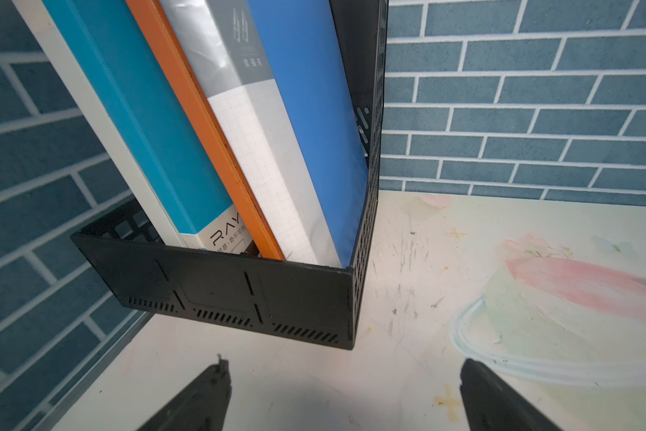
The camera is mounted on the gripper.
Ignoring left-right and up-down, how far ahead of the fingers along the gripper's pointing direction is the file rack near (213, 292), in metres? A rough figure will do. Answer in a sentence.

The fingertips would draw level with the file rack near (213, 292) after a forward move of 0.11 m.

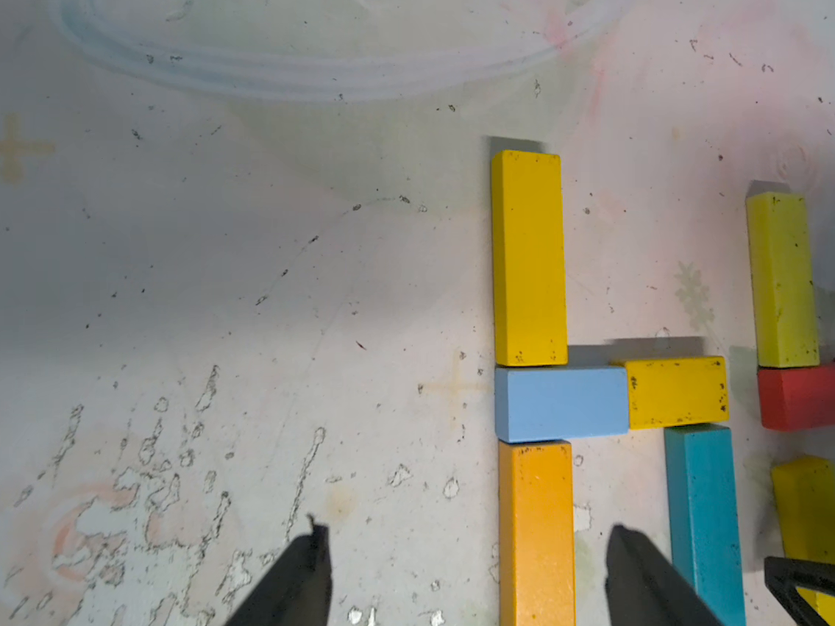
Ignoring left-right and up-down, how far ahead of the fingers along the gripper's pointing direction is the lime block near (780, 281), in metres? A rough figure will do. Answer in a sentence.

The fingertips would draw level with the lime block near (780, 281) after a forward move of 0.17 m.

